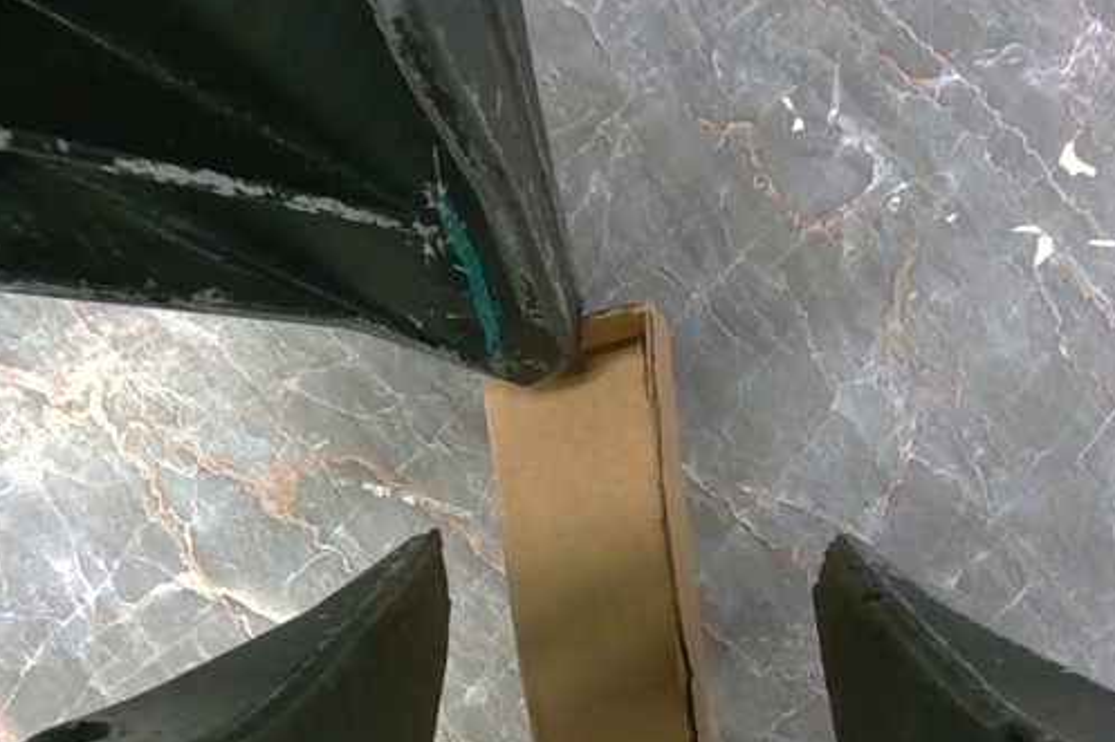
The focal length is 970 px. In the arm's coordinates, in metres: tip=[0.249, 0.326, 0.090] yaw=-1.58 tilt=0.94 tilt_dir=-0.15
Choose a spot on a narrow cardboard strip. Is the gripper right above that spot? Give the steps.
Narrow cardboard strip: pixel (584, 431)
Spot straight below the gripper: (631, 555)
Gap right in the image ≈ -0.008 m
Gap up in the image ≈ 0.019 m
Image right, in the arm's axes = (cos(yaw), sin(yaw)) = (cos(-1.58), sin(-1.58)) = (-0.009, -1.000)
Image up, in the arm's axes = (-sin(yaw), cos(yaw)) = (1.000, -0.009)
Move = gap right × image right + gap up × image up = -0.008 × (-0.009, -1.000) + 0.019 × (1.000, -0.009) = (0.019, 0.008) m
Target = tip + move = (0.249, 0.326) + (0.019, 0.008) = (0.268, 0.334) m
Distance to move = √(0.019² + 0.008²) = 0.021 m
Lined up (within 0.02 m)? 0.021 ≥ 0.02, so no
